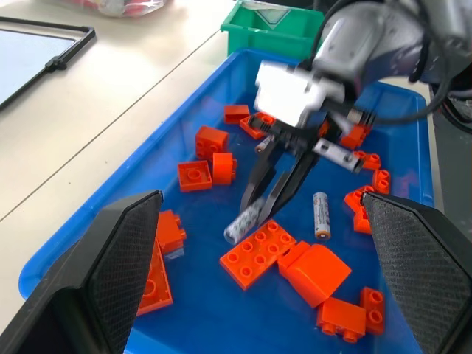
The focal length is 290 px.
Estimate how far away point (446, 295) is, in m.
0.062
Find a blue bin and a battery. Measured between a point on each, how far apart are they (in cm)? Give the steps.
Blue bin: pixel (214, 317), depth ~ 20.6 cm
Battery: pixel (320, 198), depth ~ 26.6 cm
Gap in the image plane ~ 12.3 cm
Depth gap = 26.6 - 20.6 = 6.0 cm
Straight-line distance = sqrt(gap in the image plane**2 + depth gap**2) = sqrt(12.3**2 + 6.0**2) = 13.7 cm
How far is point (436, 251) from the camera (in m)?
0.065
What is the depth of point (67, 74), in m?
0.408
